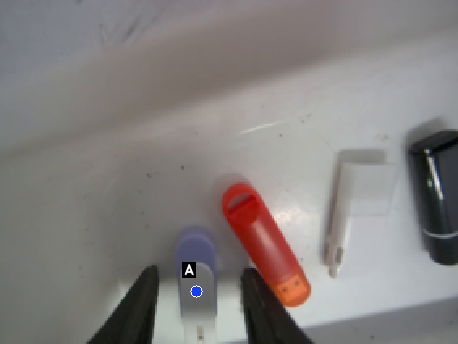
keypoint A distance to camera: 0.081 metres
